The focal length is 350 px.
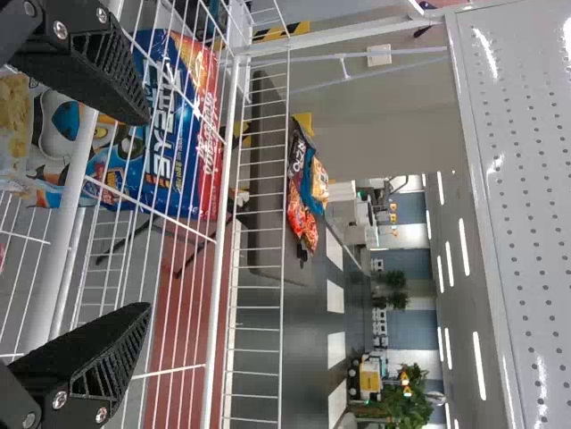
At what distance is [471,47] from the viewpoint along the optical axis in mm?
490

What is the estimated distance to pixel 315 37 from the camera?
0.58 meters

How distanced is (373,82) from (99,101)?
1801 millimetres

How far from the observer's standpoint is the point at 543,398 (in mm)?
340

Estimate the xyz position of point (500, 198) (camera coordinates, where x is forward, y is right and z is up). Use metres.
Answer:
(0.411, 0.248, 0.016)

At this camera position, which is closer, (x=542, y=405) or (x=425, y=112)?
(x=542, y=405)

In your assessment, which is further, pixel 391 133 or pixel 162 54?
pixel 391 133

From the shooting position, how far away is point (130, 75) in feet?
0.46

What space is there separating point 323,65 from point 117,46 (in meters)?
1.89

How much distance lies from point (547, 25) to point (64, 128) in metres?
0.66

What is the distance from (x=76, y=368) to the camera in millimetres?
101

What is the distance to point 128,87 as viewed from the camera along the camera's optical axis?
13.9 centimetres

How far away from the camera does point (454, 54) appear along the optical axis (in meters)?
0.49

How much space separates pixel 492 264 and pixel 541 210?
0.276ft

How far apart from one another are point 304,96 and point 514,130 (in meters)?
1.53

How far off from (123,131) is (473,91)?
0.47 m

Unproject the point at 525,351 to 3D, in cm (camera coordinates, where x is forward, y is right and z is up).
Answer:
(35.5, 24.0, -14.2)

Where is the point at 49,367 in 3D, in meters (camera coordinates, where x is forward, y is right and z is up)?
(0.099, -0.069, -0.044)

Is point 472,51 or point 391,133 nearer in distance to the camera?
point 472,51

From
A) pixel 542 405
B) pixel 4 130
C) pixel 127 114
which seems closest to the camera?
pixel 127 114

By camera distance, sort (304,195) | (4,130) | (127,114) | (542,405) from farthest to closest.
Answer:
(304,195) → (4,130) → (542,405) → (127,114)

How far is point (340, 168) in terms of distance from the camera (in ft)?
7.38

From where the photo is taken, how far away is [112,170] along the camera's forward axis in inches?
17.97
